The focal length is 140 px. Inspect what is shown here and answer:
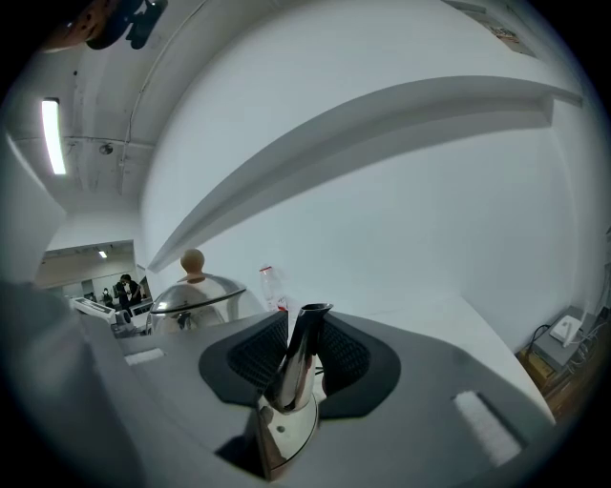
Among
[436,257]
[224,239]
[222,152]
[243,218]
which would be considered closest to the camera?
[436,257]

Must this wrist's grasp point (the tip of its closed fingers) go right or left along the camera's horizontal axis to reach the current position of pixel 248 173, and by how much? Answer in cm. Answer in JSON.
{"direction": "left", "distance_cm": 24.1}

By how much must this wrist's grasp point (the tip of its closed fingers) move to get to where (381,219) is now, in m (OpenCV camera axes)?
(0.270, -0.133, 0.361)

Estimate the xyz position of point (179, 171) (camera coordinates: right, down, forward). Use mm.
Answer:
(-902, -513, 777)

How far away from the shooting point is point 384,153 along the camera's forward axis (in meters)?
0.43

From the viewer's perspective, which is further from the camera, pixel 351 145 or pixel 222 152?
pixel 222 152

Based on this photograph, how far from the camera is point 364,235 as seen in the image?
499 millimetres

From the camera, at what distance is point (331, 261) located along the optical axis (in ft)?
1.84

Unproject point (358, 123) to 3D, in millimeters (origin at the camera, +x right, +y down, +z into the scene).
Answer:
(190, -432, 418)

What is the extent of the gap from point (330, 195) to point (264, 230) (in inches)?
13.77

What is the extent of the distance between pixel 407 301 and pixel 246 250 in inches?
30.72

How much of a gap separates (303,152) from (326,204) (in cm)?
24.1

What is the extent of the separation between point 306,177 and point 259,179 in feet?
0.81

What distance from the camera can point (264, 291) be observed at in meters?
0.66

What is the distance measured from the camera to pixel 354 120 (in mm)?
399

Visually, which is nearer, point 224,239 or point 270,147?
point 270,147

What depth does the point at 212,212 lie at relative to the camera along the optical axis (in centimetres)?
81.7

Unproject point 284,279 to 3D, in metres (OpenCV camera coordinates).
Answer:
(-0.104, 0.178, 0.671)

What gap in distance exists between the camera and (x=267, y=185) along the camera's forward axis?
25.37 inches

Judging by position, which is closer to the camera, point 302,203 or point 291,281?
point 302,203

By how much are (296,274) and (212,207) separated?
63.6 centimetres

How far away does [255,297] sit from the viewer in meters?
0.77

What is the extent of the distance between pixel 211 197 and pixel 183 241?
2.711 feet

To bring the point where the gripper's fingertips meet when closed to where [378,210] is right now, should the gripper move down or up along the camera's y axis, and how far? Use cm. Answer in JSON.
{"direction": "up", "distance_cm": 16.6}

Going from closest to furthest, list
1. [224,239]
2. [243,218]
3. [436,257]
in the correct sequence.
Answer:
[436,257] < [243,218] < [224,239]

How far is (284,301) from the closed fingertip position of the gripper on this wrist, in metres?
0.59

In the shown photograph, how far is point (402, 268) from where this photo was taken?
0.45 metres
